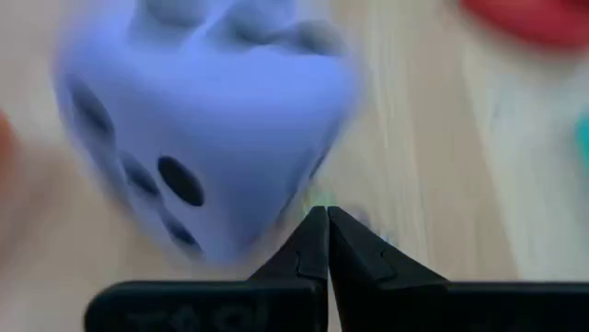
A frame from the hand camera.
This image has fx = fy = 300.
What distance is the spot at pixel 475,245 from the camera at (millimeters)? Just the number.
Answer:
161
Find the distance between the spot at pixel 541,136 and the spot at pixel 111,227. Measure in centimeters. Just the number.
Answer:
27.9
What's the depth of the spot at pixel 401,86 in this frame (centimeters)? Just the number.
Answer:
22.2
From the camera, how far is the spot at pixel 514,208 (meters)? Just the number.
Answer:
0.176
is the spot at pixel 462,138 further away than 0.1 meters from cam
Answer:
Yes.
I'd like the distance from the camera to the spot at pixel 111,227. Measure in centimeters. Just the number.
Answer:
14.6
